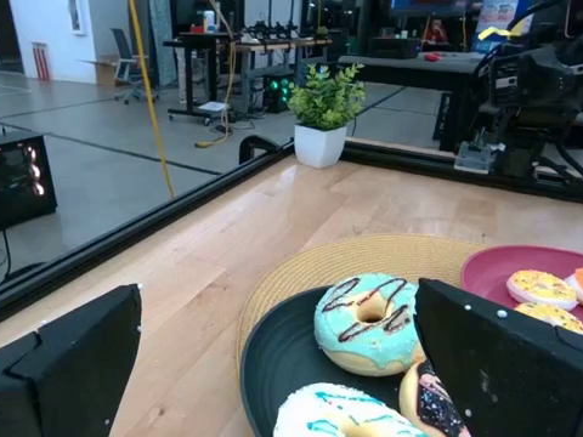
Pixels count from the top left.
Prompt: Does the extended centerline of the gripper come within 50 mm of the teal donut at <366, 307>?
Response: no

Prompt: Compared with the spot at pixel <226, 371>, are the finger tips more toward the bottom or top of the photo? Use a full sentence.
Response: The finger tips are closer to the top edge than the spot at pixel <226, 371>.

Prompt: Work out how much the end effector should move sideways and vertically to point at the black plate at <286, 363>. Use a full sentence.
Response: The end effector points straight at the black plate at <286, 363> after shifting 22 mm right and 130 mm down.

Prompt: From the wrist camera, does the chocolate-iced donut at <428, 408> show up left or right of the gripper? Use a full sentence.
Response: Horizontally, the chocolate-iced donut at <428, 408> is offset from the gripper to the right.

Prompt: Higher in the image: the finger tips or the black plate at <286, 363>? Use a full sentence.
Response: In the image, the finger tips appear higher than the black plate at <286, 363>.

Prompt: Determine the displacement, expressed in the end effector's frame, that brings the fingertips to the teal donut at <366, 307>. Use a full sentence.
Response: Measured from the fingertips in the gripper's frame, the teal donut at <366, 307> lies 81 mm right, 98 mm down and 148 mm forward.

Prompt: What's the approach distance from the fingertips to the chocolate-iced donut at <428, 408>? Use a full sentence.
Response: Measured along the approach axis, the fingertips are short of the chocolate-iced donut at <428, 408> by 70 mm.

